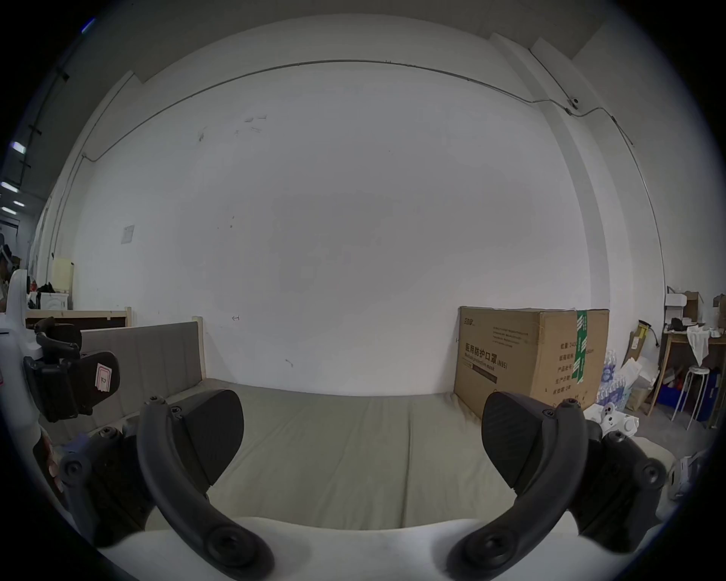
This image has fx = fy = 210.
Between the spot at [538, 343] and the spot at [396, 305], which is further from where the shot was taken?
spot at [396, 305]
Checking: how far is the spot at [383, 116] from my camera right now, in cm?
113.6
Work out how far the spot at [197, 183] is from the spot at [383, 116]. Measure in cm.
138.5
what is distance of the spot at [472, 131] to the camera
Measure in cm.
113.0
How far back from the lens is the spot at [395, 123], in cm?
113.3
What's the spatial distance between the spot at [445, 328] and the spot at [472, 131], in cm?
138.5
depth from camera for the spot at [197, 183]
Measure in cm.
111.6
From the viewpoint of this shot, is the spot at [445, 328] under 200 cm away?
yes
